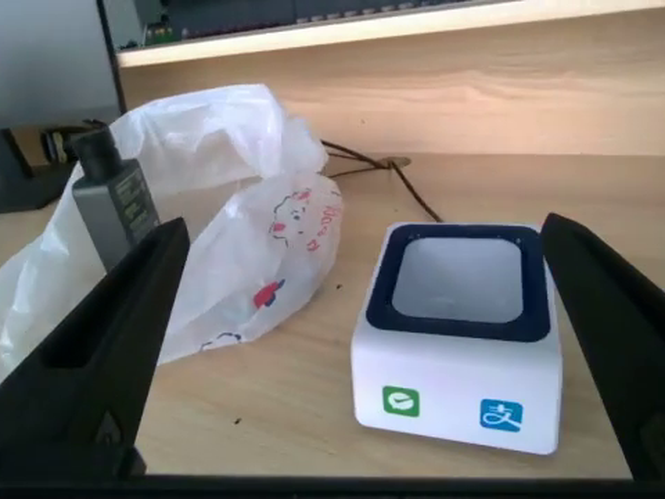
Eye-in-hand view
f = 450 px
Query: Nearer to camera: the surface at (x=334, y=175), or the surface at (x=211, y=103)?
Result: the surface at (x=211, y=103)
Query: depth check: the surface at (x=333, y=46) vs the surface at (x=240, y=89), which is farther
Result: the surface at (x=333, y=46)
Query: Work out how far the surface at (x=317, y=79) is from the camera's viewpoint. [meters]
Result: 0.63 m
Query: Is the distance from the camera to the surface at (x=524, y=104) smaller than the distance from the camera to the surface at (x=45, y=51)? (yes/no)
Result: yes
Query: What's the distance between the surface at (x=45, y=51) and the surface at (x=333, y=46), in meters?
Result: 0.40 m
